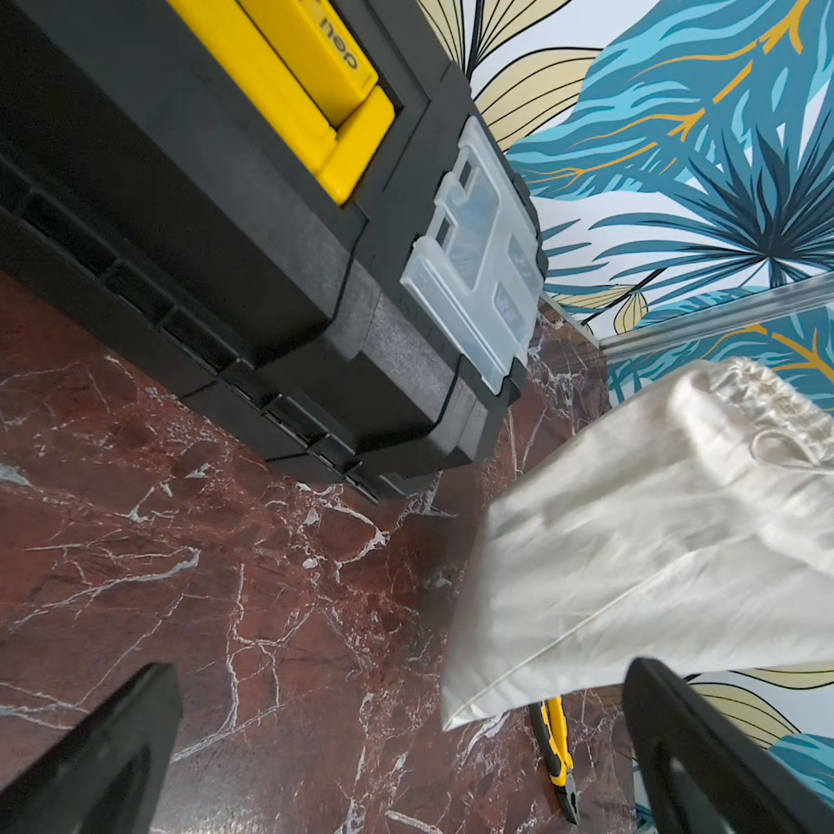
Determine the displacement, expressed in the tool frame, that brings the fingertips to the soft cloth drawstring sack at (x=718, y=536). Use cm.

The hand-frame displacement from the fingertips to the soft cloth drawstring sack at (x=718, y=536) is 16.5 centimeters right, 7.5 centimeters down and 12.7 centimeters forward.

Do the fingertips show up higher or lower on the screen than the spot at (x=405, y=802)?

The fingertips are higher in the photo.

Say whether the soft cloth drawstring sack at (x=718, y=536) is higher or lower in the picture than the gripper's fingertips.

The soft cloth drawstring sack at (x=718, y=536) is higher in the picture.

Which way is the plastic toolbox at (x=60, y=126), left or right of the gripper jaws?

With respect to the fingers, the plastic toolbox at (x=60, y=126) is located on the left.

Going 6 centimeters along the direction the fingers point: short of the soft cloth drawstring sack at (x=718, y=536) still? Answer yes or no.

yes

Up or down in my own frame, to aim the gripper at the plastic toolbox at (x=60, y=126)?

To aim directly at the plastic toolbox at (x=60, y=126), the end effector must shift, in its own frame, up.

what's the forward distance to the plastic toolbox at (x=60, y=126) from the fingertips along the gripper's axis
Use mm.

For the fingertips to be even with the plastic toolbox at (x=60, y=126), the arm must advance 111 millimeters.

